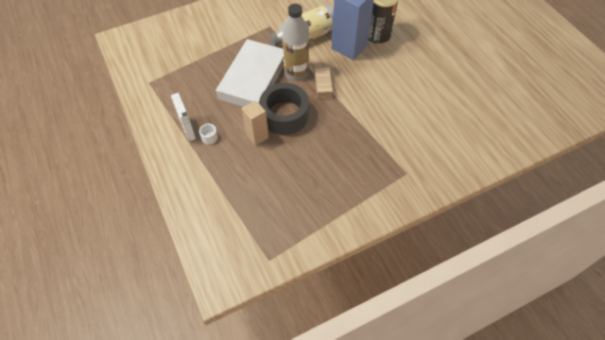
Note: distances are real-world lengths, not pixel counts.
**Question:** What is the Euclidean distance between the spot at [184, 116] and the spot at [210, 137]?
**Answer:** 2.9 in

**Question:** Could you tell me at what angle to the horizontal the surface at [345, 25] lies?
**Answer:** 90 deg

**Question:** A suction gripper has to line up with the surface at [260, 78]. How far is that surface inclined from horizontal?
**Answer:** 0 deg

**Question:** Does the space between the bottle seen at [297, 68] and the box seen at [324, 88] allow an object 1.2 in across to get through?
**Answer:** No

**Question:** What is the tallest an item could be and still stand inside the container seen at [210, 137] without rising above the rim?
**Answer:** 0.9 in

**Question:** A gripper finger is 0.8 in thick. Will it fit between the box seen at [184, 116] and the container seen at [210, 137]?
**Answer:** No

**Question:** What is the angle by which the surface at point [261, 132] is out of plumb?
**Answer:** 0 deg

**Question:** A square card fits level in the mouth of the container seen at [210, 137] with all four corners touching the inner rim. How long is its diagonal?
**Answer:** 1.2 in

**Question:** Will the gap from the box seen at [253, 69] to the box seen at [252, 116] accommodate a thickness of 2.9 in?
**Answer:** No

